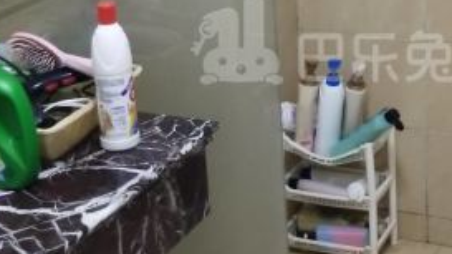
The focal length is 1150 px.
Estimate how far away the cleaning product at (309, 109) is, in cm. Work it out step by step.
Edge pixels: (311, 59), (303, 146)
Physical size ~ 22.1 cm
Apparent size = sqrt((311 - 303)**2 + (146 - 59)**2) = 87 px
Depth = focal length * physical size / apparent size = 1150 * 22.1 / 87 = 292.1 cm
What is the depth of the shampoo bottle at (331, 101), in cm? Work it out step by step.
Edge pixels: (335, 56), (325, 157)
Physical size ~ 25.0 cm
Apparent size = sqrt((335 - 325)**2 + (157 - 56)**2) = 101 px
Depth = focal length * physical size / apparent size = 1150 * 25.0 / 101 = 284.7 cm
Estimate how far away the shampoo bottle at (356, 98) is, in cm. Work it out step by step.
Edge pixels: (356, 63), (353, 130)
Physical size ~ 16.9 cm
Apparent size = sqrt((356 - 353)**2 + (130 - 63)**2) = 67 px
Depth = focal length * physical size / apparent size = 1150 * 16.9 / 67 = 290.1 cm
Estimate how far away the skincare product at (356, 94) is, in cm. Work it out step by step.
Edge pixels: (356, 63), (353, 130)
Physical size ~ 16.9 cm
Apparent size = sqrt((356 - 353)**2 + (130 - 63)**2) = 67 px
Depth = focal length * physical size / apparent size = 1150 * 16.9 / 67 = 290.1 cm
